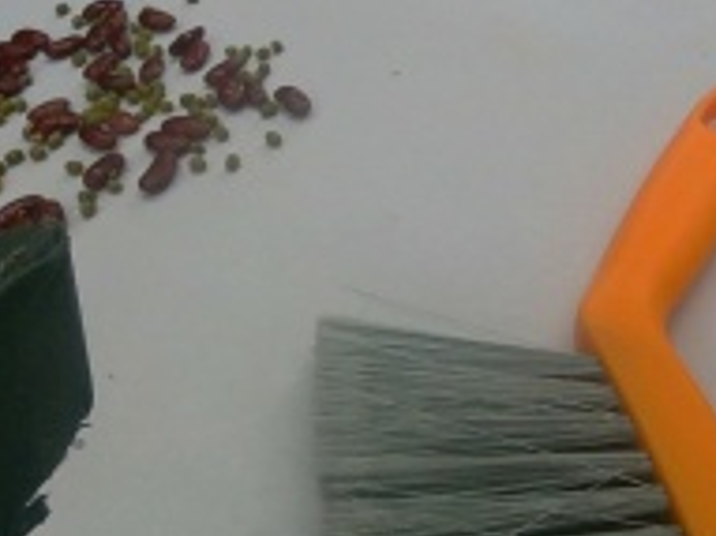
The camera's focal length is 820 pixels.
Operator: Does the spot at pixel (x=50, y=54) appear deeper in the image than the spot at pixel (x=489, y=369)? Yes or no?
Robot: yes
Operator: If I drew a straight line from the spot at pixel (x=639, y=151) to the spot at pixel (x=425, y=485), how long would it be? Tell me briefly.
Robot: They're about 13 cm apart.
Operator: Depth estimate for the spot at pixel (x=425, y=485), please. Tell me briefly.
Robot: It's 15 cm away.
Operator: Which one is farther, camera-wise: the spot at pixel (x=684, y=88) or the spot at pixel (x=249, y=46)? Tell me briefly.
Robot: The spot at pixel (x=249, y=46), by depth.
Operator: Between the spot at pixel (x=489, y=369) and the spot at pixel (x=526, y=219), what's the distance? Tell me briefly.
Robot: Looks like 6 cm.
